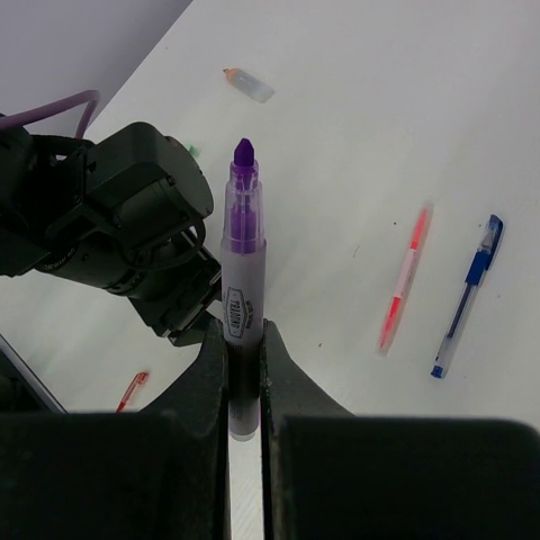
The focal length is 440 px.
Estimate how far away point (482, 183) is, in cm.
40.2
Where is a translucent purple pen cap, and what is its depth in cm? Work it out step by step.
Position in the image: (243, 236)
Opposite edges: (244, 138), (244, 253)
Size in the image = 253 - 138 = 115 px
Real size ≈ 2.6 cm
Distance from the camera = focal length × real size / size in the image = 440 × 2.6 / 115 = 9.9 cm
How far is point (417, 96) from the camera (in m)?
0.476
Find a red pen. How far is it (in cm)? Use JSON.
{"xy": [407, 270], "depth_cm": 38.9}
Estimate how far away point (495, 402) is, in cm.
32.3
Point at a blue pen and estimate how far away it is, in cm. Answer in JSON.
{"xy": [487, 248], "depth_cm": 37.0}
